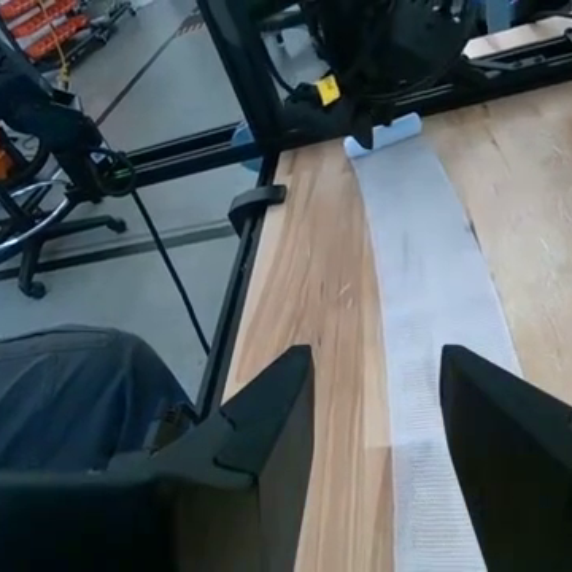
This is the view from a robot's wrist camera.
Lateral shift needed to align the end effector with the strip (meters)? 0.061 meters to the right
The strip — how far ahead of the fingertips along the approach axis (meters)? 0.230 meters
